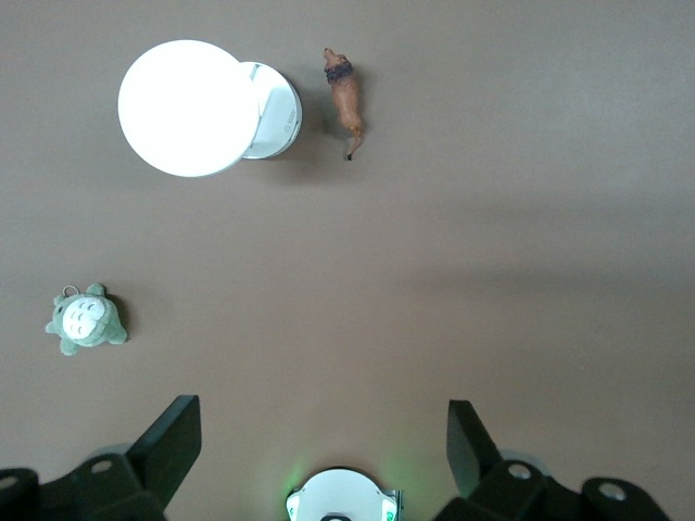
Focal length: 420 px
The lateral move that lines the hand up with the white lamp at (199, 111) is 118 millimetres left.
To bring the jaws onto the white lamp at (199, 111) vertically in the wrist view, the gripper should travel 175 millimetres up.
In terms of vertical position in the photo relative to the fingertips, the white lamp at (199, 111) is further up.
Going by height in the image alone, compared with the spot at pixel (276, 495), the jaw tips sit higher.
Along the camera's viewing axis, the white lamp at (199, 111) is 352 millimetres out.
